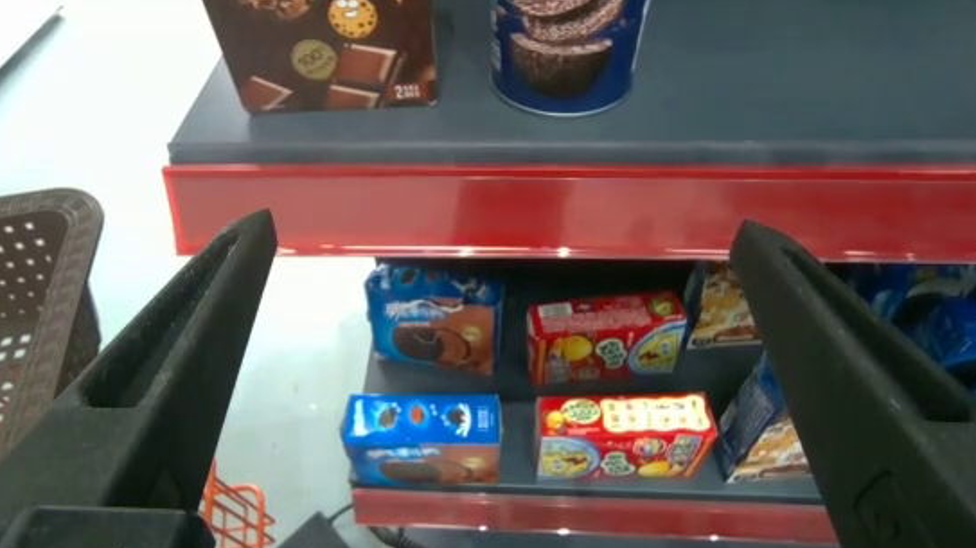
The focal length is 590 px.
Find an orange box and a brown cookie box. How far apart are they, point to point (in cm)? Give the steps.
Orange box: pixel (622, 435), depth ≈ 46.5 cm
Brown cookie box: pixel (319, 2), depth ≈ 21.7 cm
Offset in the image plane ≈ 29.4 cm
Depth offset = 46.5 - 21.7 = 24.8 cm
Total distance = sqrt(offset in the image plane^2 + depth offset^2) = sqrt(29.4^2 + 24.8^2) = 38.5 cm
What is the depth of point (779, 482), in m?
0.500
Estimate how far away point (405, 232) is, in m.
0.243
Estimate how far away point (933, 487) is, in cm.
7.1
